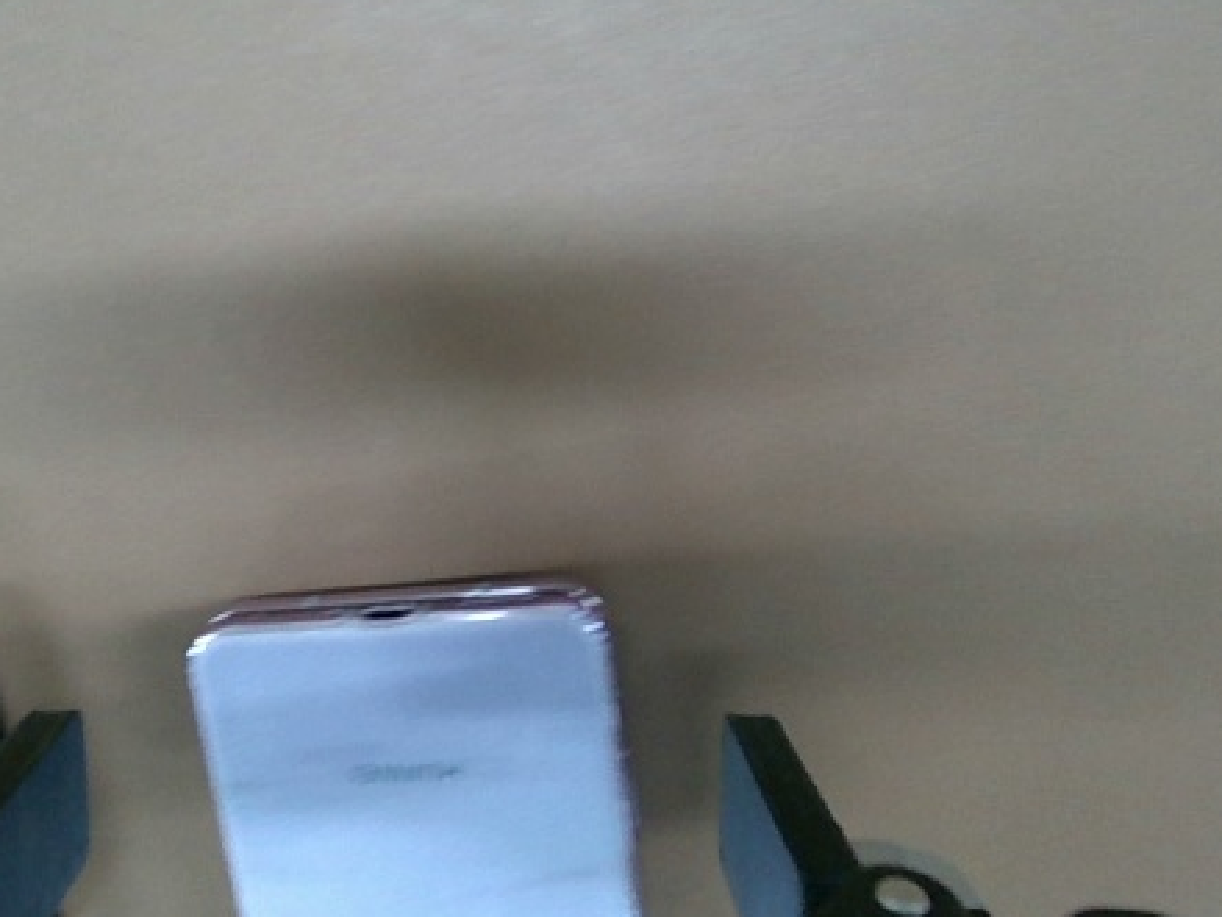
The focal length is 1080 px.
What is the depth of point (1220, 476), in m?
0.18
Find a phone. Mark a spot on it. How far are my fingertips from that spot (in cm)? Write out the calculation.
Where the fingertips would meet: pixel (404, 738), depth ≈ 16.4 cm
Phone: pixel (412, 743), depth ≈ 18.9 cm
Forward = object depth − fingertip depth = 18.9 − 16.4 = 2.5 cm
Right of the fingertips ≈ 0.0 cm
Down from the fingertips ≈ 1.0 cm
Total distance = √(forward² + right² + down²) = √(2.5² + 0.0² + 1.0²) = 2.7 cm
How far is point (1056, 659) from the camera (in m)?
0.19
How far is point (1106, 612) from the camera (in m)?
0.19
